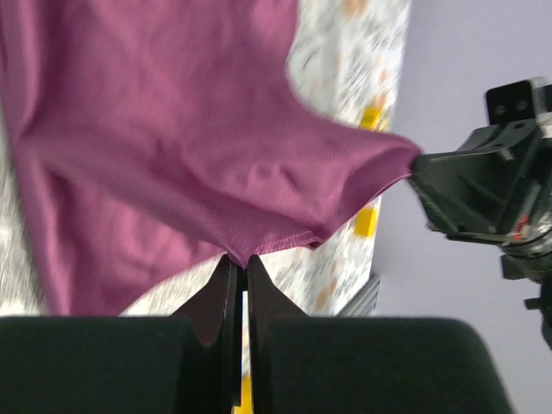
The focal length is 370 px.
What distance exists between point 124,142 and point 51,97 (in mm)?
46

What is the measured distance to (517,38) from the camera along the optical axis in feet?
2.02

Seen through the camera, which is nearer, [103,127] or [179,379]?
[179,379]

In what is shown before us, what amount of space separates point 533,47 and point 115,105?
66.3cm

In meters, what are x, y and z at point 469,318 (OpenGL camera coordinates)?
(0.390, -0.227, -0.775)

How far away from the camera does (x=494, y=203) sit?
0.28 meters

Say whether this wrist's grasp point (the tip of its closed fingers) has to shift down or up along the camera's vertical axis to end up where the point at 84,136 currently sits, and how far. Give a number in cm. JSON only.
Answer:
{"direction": "up", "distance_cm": 5.8}

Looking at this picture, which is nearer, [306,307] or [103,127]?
[103,127]

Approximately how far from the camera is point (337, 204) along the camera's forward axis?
0.26 m

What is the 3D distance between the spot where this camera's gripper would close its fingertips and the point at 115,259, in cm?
12.4

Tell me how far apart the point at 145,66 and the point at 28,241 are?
4.83 inches

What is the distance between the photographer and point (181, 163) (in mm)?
241

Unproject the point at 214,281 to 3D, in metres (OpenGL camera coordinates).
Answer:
(-0.018, -0.022, -0.107)

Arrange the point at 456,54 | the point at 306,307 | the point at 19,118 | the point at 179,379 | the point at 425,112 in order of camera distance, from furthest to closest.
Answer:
1. the point at 425,112
2. the point at 456,54
3. the point at 306,307
4. the point at 19,118
5. the point at 179,379

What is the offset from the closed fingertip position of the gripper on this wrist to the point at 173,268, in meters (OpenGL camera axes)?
(-0.066, -0.027, -0.133)

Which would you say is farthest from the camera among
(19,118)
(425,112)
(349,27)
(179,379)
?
(425,112)

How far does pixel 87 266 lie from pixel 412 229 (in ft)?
2.28

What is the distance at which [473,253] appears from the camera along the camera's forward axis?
0.74 meters

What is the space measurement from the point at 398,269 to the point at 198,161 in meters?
0.69

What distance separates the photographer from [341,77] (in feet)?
1.53

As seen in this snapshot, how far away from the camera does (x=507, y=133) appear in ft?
1.00

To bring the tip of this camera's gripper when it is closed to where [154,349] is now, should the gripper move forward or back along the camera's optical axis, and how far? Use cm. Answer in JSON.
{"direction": "back", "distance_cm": 11.7}

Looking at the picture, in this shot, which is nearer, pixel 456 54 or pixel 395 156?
pixel 395 156

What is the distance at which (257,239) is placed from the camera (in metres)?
0.17

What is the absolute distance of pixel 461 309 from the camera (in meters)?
0.78

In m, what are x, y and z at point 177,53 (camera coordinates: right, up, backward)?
(-0.067, 0.103, -0.244)

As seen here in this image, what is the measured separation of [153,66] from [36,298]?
15.5cm
